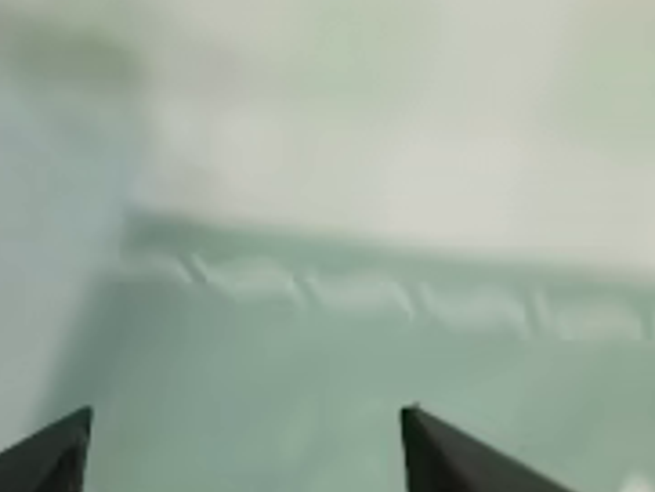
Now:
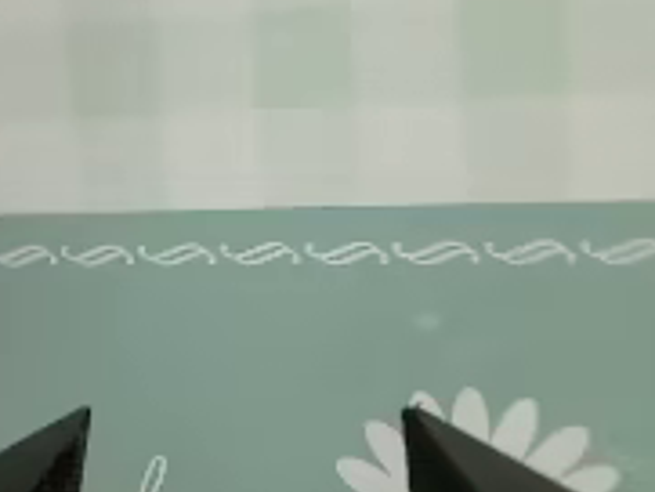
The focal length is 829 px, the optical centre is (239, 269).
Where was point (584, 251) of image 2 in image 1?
out of view
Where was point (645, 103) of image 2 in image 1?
out of view
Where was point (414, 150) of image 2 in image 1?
out of view
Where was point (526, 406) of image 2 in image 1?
out of view
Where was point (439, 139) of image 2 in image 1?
out of view
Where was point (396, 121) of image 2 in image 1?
out of view
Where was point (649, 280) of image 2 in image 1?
out of view
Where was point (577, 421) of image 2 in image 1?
out of view
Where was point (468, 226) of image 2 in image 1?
out of view
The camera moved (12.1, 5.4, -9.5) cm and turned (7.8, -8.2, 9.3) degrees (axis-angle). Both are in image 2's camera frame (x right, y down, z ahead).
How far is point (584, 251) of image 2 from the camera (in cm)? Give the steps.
In image 1: out of view, so can't triangulate
Depth ≈ 31.9 cm
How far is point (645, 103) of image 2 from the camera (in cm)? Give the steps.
In image 1: out of view, so can't triangulate
Depth ≈ 30.9 cm
